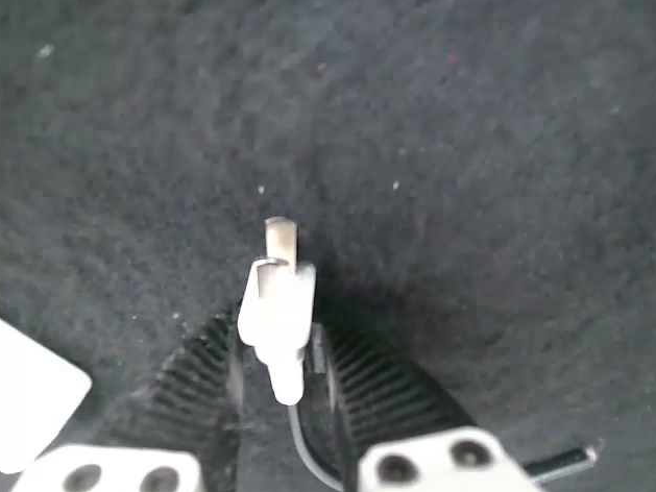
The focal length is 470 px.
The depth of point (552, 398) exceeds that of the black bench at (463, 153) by 1.3 in.
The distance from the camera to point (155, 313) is 4.5 in.
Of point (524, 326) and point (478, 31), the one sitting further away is point (524, 326).
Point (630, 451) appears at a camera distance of 4.9 in.
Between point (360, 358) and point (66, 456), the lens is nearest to point (66, 456).
